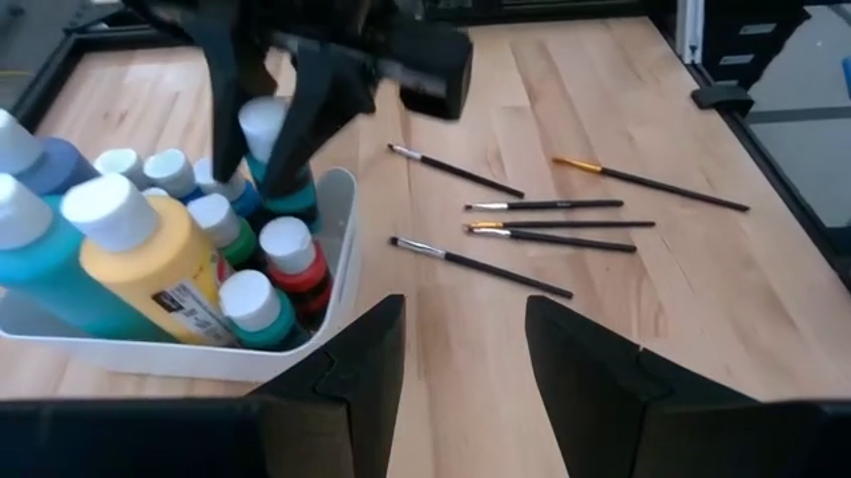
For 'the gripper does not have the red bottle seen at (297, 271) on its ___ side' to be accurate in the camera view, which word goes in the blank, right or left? right
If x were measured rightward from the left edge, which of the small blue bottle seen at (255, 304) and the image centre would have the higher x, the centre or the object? the centre
